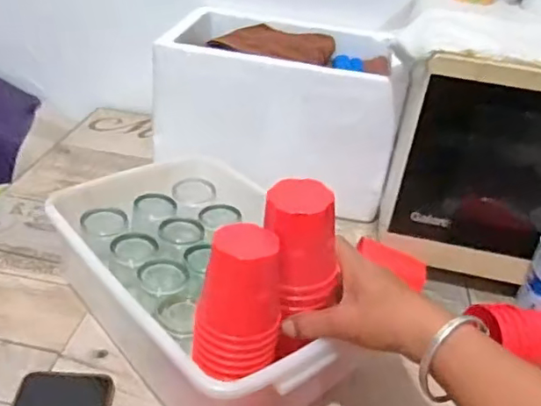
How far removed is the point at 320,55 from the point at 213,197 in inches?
10.19

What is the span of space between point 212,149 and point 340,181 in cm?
17.3

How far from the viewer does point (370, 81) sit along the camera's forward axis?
67.7cm

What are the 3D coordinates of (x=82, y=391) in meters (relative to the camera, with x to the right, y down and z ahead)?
(-0.160, 0.160, 0.484)

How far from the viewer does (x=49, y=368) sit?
0.514 m

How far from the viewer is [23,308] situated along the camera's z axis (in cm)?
57.2

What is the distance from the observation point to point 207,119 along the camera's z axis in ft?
2.403

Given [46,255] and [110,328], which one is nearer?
[110,328]

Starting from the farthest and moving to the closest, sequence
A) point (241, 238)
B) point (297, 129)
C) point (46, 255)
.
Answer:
1. point (297, 129)
2. point (46, 255)
3. point (241, 238)

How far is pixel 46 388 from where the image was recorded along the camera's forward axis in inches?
18.86

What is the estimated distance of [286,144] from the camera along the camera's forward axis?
0.735 meters

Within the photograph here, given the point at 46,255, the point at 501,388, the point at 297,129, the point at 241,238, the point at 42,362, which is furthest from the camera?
the point at 297,129

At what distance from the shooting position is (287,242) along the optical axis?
420 mm

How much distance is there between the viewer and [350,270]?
18.11 inches

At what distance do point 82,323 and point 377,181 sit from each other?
0.394 m

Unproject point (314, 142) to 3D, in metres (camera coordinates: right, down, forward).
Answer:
(0.056, -0.077, 0.725)

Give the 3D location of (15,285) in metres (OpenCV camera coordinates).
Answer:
(-0.270, 0.087, 0.600)

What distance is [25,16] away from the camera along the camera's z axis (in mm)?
966

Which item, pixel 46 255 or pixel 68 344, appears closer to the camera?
pixel 68 344

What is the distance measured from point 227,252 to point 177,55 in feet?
1.243

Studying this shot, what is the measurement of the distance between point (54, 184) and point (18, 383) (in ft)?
1.124

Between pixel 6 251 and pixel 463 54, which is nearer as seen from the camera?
pixel 463 54

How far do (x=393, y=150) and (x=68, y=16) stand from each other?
0.634m
